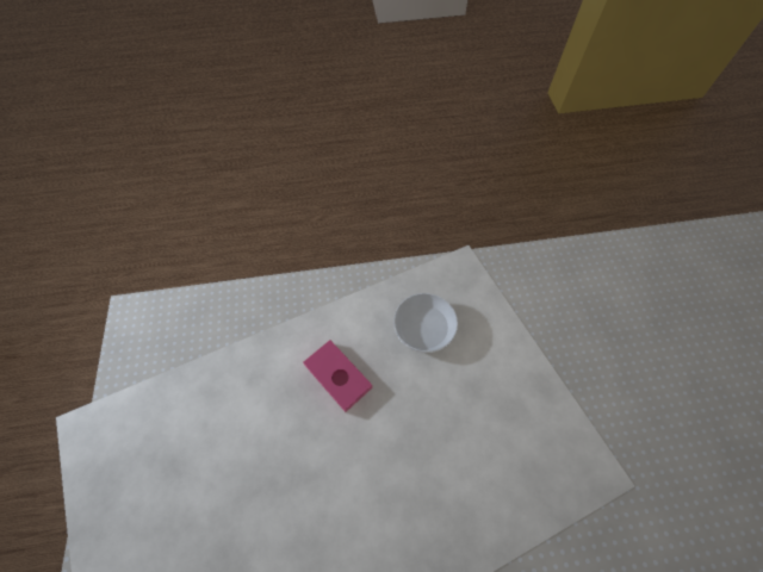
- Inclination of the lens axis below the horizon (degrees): 61
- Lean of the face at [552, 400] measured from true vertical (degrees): 90
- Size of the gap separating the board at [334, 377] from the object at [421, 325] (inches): 3
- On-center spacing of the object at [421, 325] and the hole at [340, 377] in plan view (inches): 6
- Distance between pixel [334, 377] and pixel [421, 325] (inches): 6
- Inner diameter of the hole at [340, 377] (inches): 1
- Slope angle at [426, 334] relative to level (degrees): 0
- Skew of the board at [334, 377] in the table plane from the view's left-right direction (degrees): 47
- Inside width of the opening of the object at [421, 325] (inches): 4
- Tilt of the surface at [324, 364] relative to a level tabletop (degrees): 0
